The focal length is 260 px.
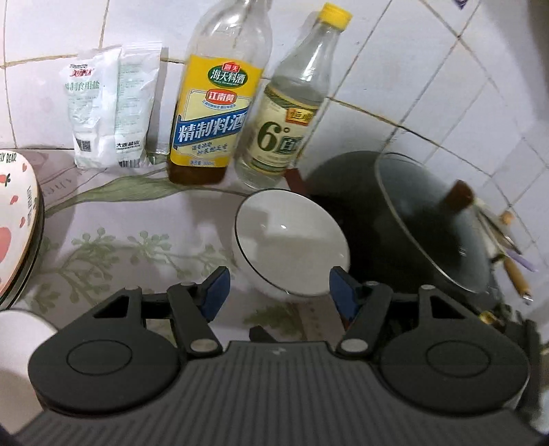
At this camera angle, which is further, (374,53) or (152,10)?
(374,53)

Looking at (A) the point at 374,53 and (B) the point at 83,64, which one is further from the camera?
(A) the point at 374,53

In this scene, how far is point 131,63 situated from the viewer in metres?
0.199

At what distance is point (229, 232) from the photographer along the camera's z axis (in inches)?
11.16

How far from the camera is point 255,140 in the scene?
11.80 inches

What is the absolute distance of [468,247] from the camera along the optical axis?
262mm

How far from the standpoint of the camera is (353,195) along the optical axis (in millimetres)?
344

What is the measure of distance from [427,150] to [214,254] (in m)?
0.474

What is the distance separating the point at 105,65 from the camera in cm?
18.5

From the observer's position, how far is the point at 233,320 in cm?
22.2

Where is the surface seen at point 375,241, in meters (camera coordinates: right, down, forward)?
(0.115, 0.035, 0.283)

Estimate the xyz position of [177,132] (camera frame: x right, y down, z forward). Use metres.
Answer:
(-0.104, -0.082, 0.247)

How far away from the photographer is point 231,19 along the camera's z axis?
181 mm

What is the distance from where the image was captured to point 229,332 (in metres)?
0.212

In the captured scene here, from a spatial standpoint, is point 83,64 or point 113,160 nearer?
point 83,64

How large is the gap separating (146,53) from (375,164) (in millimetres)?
306

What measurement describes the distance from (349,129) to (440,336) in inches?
14.76

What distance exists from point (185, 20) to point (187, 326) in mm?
276

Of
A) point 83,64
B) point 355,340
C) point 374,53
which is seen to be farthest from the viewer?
point 374,53

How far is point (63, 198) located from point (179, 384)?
0.282 meters

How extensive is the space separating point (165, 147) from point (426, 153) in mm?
501

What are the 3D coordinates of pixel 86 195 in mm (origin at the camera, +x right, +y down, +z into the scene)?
(-215, -18, 230)

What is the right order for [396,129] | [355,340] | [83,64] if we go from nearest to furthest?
[355,340] → [83,64] → [396,129]
